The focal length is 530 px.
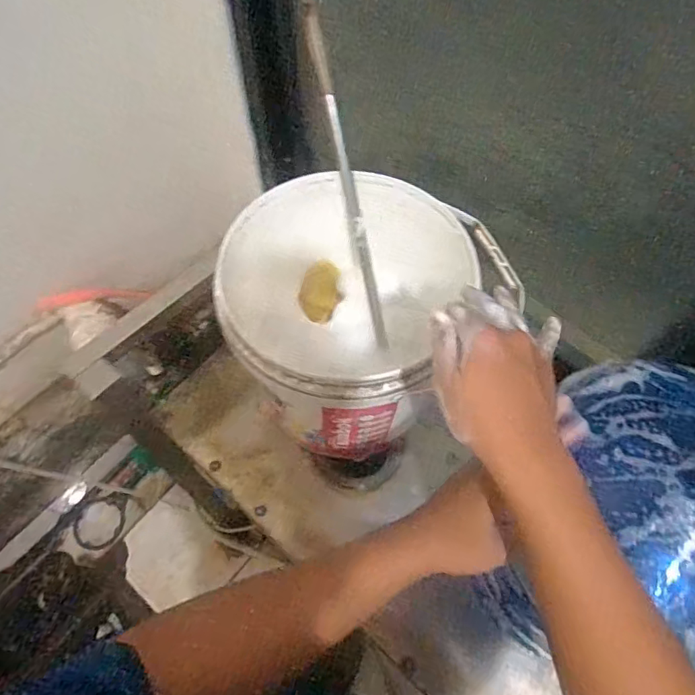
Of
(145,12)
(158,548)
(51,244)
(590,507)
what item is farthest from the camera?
(158,548)

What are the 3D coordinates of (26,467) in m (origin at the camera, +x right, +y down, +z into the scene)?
(-0.686, 0.253, 1.197)

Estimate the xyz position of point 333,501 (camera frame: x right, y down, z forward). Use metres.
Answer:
(-0.018, 0.223, 0.797)

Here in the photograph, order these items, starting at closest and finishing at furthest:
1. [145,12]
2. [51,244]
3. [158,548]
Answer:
1. [145,12]
2. [51,244]
3. [158,548]

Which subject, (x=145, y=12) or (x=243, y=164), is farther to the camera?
(x=243, y=164)

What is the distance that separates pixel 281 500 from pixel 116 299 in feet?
1.974

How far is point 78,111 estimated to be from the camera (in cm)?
93.3

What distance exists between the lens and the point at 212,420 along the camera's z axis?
33.75 inches

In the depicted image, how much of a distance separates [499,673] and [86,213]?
103.1 centimetres

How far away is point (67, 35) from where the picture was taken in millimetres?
829

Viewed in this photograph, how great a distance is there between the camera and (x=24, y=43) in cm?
80.3

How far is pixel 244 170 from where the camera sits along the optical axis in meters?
1.155

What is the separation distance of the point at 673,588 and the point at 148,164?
107.7 cm

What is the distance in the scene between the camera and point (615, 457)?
42.1 centimetres

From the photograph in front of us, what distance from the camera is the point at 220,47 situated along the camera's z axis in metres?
0.986

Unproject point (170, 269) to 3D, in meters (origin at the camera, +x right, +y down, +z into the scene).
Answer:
(-0.394, -0.178, 1.202)

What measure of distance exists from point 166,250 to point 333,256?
0.515 meters

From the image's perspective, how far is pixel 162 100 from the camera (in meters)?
1.004

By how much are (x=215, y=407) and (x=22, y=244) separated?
49.8cm

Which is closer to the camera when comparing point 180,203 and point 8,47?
point 8,47

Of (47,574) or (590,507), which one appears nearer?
(590,507)

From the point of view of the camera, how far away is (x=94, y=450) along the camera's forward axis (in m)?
1.369

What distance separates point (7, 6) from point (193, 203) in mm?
461
